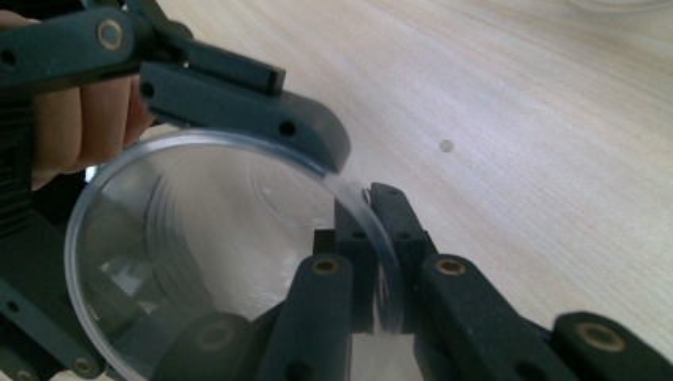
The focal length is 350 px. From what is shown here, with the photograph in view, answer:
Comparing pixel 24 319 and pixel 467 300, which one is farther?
pixel 24 319

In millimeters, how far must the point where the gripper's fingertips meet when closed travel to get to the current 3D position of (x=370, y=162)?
69

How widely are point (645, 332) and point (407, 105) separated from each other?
12.8cm

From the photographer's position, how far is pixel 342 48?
0.687ft

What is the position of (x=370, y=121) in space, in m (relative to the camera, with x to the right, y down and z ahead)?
(0.019, -0.037, 0.184)

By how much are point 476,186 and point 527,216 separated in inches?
0.91

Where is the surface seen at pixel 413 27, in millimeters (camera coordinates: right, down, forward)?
(42, -89, 188)

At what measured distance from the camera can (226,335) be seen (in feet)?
0.173

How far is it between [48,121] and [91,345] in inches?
2.55

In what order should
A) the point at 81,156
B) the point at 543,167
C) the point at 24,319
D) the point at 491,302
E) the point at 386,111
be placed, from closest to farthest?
the point at 491,302, the point at 24,319, the point at 81,156, the point at 543,167, the point at 386,111

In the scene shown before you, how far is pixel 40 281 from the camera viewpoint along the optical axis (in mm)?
90

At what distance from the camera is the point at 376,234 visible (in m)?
0.075

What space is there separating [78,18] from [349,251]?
2.72 inches

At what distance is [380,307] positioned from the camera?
0.261 feet

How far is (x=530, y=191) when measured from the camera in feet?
0.453

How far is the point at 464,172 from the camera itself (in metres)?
0.153

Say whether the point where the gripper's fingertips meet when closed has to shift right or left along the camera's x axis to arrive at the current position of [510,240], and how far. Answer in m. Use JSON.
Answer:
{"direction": "right", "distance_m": 0.061}

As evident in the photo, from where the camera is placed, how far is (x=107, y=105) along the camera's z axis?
0.113 meters

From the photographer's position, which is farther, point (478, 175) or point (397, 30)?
point (397, 30)

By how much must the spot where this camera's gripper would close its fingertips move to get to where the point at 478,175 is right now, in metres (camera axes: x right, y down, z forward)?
(0.053, -0.013, 0.037)

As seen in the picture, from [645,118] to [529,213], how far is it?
0.053 metres

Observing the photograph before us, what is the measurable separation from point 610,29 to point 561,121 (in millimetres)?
44

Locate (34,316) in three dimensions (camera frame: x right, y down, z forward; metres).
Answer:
(-0.077, 0.032, 0.087)

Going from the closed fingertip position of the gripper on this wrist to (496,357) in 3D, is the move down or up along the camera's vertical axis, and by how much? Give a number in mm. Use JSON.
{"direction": "down", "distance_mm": 17}

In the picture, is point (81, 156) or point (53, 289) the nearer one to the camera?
point (53, 289)

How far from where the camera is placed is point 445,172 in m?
0.157

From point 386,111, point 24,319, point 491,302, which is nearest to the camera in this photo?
point 491,302
